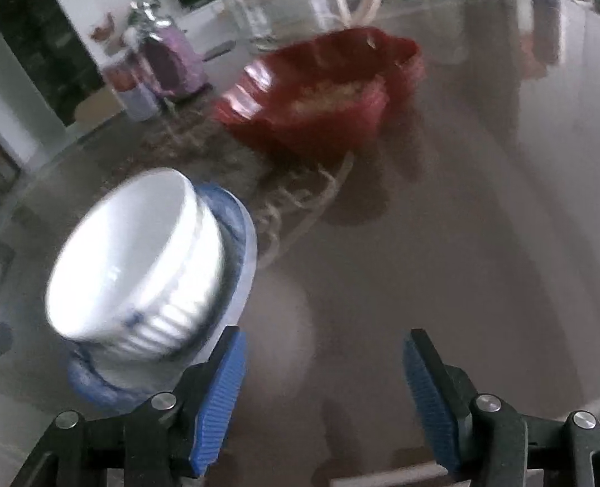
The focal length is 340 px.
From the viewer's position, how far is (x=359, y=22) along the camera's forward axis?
15.23 inches

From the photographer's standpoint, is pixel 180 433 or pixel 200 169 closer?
pixel 180 433

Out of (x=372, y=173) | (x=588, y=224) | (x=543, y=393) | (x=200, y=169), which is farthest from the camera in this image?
(x=200, y=169)

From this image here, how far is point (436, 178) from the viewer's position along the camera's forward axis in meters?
0.22

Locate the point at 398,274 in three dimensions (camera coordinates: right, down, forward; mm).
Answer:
(55, 17, 185)

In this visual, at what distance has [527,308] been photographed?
145 mm

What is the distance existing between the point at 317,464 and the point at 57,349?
26.1 centimetres

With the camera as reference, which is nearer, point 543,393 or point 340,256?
point 543,393

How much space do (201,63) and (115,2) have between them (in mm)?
2855

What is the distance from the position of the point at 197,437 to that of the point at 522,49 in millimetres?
443

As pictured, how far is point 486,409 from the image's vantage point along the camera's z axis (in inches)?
2.71

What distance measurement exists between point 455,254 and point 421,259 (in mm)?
20

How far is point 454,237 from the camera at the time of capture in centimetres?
18.6

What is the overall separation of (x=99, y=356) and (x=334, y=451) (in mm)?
151

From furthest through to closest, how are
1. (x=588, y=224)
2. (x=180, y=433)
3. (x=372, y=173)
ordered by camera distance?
1. (x=372, y=173)
2. (x=588, y=224)
3. (x=180, y=433)

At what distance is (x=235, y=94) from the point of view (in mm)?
297

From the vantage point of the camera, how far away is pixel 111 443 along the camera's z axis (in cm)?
6.6

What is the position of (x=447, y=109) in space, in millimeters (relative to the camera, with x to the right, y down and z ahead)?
(124, -114, 258)

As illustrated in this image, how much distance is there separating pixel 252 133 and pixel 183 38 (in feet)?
1.02

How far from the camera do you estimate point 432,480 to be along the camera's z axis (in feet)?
0.38

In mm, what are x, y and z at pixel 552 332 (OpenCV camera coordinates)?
(123, 44, 132)

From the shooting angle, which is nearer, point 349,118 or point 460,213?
point 460,213

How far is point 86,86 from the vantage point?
2596mm
